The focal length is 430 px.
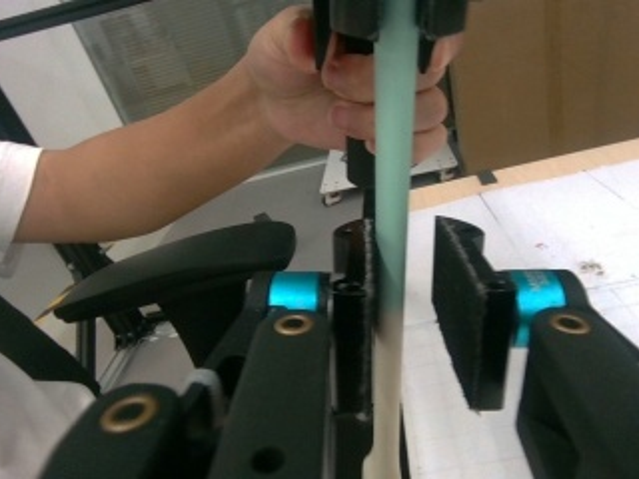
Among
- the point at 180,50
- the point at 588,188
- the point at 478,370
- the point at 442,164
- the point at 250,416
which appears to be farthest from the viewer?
the point at 180,50

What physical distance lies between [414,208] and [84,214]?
0.346 m

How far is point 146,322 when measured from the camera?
6.003 feet

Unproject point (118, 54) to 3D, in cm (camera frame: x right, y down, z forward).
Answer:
(-109.8, -101.8, 248.4)

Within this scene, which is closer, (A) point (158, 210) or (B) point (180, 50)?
(A) point (158, 210)

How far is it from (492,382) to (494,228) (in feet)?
1.251

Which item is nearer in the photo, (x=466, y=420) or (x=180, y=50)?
(x=466, y=420)

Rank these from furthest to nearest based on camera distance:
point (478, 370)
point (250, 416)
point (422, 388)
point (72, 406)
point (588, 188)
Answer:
point (588, 188) > point (72, 406) > point (422, 388) > point (478, 370) > point (250, 416)

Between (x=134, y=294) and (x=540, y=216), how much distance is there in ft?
1.401

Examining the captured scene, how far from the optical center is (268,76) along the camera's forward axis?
0.240 m

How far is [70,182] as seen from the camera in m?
0.360

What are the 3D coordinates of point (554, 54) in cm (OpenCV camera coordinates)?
(92.2, -72.7, 161.8)

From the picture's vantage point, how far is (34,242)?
0.386 meters

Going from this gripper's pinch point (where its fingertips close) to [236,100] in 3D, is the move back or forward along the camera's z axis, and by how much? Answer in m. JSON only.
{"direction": "forward", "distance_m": 0.173}

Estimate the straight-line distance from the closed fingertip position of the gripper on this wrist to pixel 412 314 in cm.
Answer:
25.5

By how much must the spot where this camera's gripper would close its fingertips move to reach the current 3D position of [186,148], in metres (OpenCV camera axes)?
(-0.113, -0.073, 0.207)

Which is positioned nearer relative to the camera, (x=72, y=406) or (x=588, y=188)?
(x=72, y=406)

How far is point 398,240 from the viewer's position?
0.321 feet

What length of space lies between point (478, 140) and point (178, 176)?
5.666ft

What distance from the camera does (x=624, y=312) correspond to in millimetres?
287

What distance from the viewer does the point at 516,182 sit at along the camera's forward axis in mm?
529

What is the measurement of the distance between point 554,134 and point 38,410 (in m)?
1.953

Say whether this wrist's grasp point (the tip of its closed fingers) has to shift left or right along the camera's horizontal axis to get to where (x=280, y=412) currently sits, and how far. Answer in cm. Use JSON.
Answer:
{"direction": "left", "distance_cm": 2.4}

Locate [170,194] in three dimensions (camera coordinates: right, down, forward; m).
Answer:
(-0.113, -0.035, 0.345)

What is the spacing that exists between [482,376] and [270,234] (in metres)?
0.421

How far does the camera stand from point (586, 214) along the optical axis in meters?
0.402

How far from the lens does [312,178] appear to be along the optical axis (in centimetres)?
256.0
